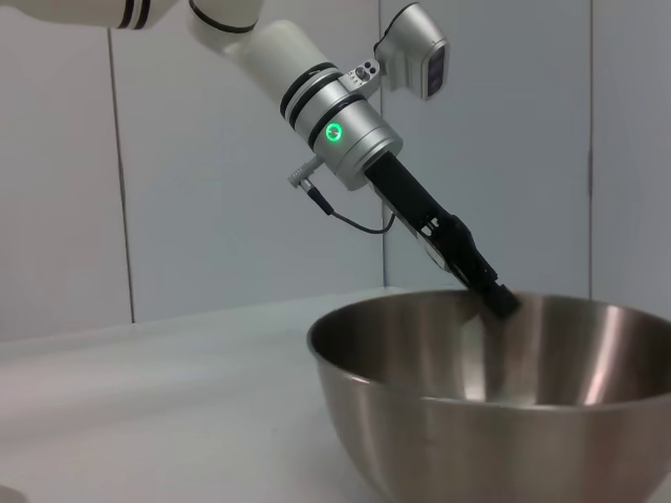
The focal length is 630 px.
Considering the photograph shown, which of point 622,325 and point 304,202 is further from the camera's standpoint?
point 304,202

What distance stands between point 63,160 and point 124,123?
3.48 inches

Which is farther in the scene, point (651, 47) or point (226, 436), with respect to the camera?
point (651, 47)

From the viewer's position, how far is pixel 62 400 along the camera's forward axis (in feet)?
1.861

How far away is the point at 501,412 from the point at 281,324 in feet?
1.892

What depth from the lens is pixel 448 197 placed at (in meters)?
0.918

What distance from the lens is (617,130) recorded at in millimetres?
680

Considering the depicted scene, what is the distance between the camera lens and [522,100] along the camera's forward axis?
2.584 ft

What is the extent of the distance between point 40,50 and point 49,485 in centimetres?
55.3

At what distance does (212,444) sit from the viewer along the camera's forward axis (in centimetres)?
45.9

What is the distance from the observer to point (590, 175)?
713 mm

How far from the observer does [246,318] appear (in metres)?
0.870

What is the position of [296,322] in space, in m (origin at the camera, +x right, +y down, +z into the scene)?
(-0.061, 0.091, 0.831)

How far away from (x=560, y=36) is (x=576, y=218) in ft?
0.688

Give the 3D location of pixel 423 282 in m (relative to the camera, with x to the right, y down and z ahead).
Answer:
(0.125, 0.046, 0.987)

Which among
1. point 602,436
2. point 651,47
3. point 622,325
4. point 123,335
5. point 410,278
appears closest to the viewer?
point 602,436

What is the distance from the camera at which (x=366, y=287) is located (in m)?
1.044

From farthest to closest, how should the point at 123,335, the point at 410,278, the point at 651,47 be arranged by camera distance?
the point at 410,278 → the point at 123,335 → the point at 651,47

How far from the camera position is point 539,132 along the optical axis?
769 millimetres

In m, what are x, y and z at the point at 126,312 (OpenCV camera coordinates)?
(-0.288, 0.080, 0.850)

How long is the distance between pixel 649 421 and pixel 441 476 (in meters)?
0.090

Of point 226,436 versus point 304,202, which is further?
point 304,202

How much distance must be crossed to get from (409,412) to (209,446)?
0.224m
